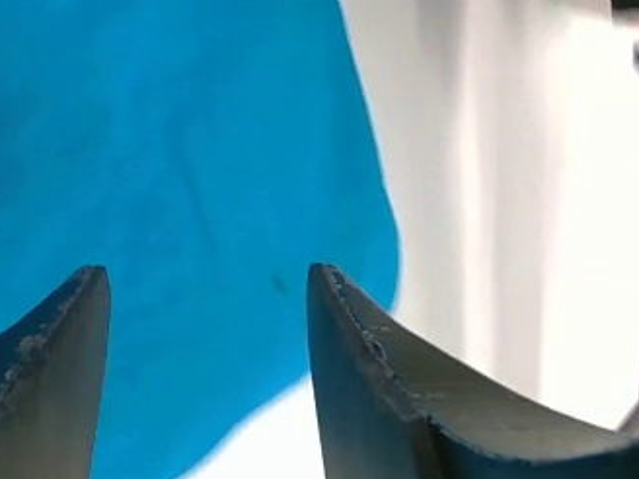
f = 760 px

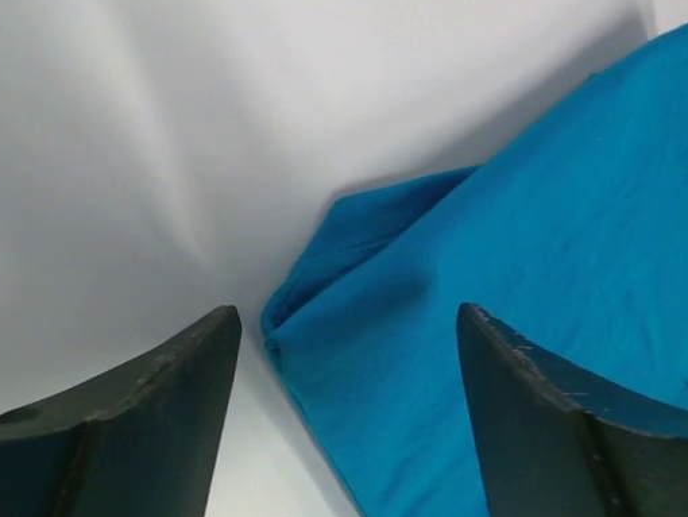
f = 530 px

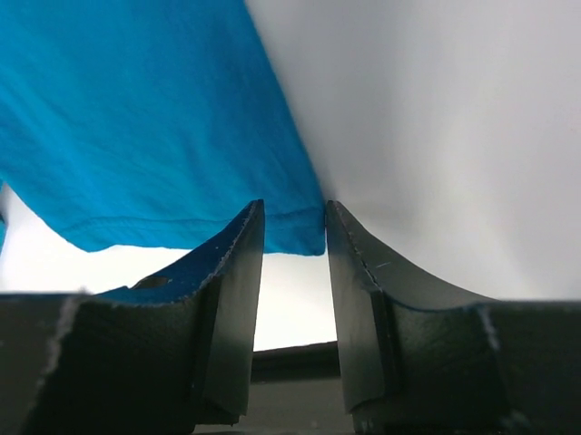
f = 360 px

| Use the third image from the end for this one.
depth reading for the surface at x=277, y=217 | 26.1 centimetres |
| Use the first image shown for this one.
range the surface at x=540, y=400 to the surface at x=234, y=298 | 33.3 centimetres |
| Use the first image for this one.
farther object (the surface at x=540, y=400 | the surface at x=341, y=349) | the surface at x=540, y=400 |
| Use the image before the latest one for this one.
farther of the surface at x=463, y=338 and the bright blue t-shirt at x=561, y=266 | the bright blue t-shirt at x=561, y=266 |
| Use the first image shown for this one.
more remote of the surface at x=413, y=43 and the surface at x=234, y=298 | the surface at x=413, y=43 |
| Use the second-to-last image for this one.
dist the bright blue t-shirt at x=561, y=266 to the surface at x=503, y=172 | 5.0 centimetres |
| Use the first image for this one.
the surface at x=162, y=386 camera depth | 23.7 centimetres |
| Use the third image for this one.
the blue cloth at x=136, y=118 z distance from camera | 16.1 centimetres |
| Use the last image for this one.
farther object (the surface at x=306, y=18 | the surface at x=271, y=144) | the surface at x=271, y=144 |
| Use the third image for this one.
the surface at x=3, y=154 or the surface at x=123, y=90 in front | the surface at x=123, y=90 |
